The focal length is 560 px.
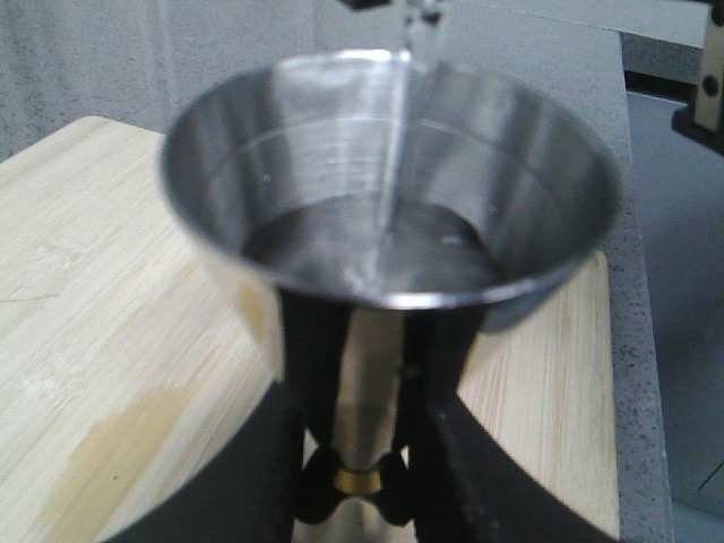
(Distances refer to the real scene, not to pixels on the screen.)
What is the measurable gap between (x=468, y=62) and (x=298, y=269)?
0.433 m

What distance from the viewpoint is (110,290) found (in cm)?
20.8

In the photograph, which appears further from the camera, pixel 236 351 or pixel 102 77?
pixel 102 77

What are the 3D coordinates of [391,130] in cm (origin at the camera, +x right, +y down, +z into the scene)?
(0.6, -2.5, 12.0)

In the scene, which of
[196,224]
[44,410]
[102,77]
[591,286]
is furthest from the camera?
[102,77]

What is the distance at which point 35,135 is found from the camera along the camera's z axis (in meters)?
0.322

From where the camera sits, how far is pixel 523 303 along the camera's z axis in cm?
7.5

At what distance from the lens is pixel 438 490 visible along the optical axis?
0.286 feet

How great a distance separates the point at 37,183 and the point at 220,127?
19.8cm

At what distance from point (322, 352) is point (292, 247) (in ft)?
0.158

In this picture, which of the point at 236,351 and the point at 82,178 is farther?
the point at 82,178

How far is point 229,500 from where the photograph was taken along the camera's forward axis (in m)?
0.067

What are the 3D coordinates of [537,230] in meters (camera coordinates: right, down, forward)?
(0.033, -0.003, 0.105)

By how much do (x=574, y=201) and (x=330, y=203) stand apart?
0.170ft

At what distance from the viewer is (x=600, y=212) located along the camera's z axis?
8.8cm

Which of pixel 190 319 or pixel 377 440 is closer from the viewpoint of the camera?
pixel 377 440

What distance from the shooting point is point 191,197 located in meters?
0.088

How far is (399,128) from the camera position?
0.119 meters

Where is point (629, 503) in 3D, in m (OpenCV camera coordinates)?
(0.089, 0.085, 0.187)

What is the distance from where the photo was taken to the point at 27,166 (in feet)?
0.865

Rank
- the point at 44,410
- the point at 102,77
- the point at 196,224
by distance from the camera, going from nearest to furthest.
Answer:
the point at 196,224 < the point at 44,410 < the point at 102,77

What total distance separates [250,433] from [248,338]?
114 millimetres
